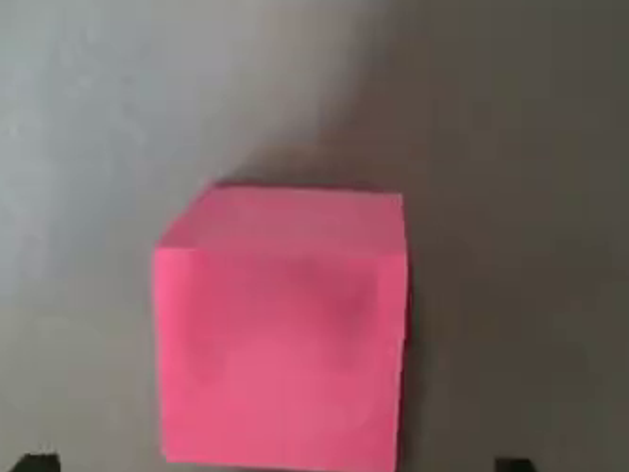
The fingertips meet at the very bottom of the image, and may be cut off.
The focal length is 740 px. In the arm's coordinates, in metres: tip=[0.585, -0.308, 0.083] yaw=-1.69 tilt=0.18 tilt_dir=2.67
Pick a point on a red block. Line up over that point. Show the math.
Red block: at (282, 329)
Going straight down, the gripper lands at: (294, 412)
Gap right in the image ~ -0.003 m
Gap up in the image ~ 0.022 m
Image right, in the arm's axes = (cos(yaw), sin(yaw)) = (cos(-1.69), sin(-1.69)) = (-0.119, -0.993)
Image up, in the arm's axes = (-sin(yaw), cos(yaw)) = (0.993, -0.119)
Move = gap right * image right + gap up * image up = -0.003 * (-0.119, -0.993) + 0.022 * (0.993, -0.119) = (0.022, 0.000) m
New position = tip + move = (0.585, -0.308) + (0.022, 0.000) = (0.607, -0.308) m
Length of the move = sqrt(0.022**2 + 0.000**2) = 0.022 m
Lined up already (within 0.02 m)? 0.022 >= 0.02, so no
